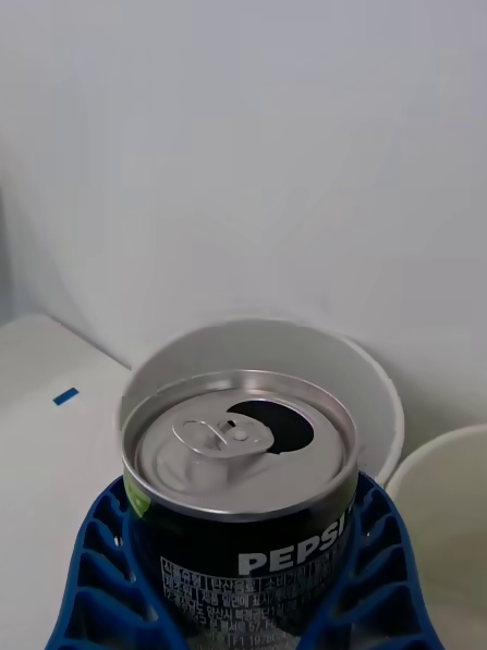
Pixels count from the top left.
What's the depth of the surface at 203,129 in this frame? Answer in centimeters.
36
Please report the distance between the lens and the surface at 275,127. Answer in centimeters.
31
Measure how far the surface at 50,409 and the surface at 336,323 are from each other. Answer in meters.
0.42
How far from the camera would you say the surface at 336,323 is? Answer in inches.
14
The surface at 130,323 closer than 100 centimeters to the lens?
Yes.
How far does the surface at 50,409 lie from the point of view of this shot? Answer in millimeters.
575
